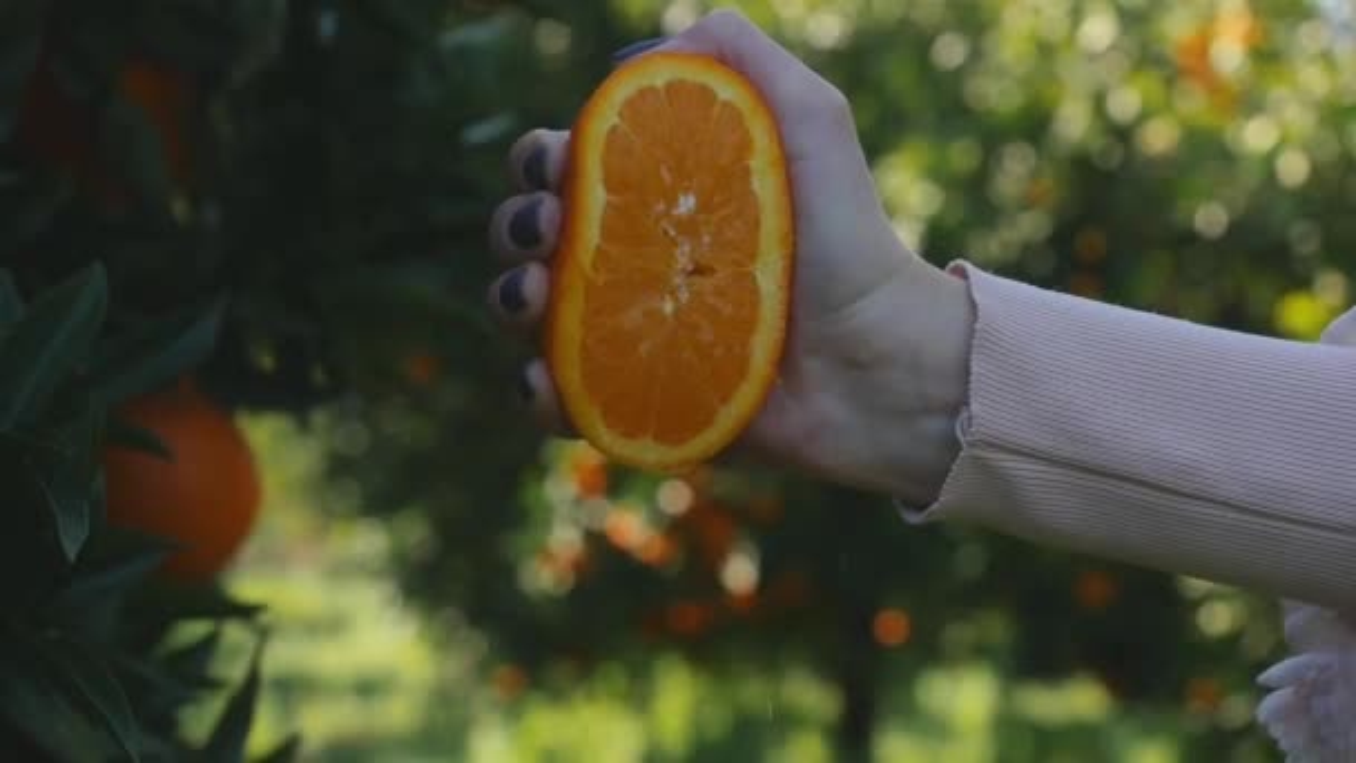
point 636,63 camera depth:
0.842 meters
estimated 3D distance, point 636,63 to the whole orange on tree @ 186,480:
0.225 meters
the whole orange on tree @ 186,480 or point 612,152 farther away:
the whole orange on tree @ 186,480
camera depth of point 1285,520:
0.844 meters
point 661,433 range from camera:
0.848 meters
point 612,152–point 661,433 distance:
0.083 meters
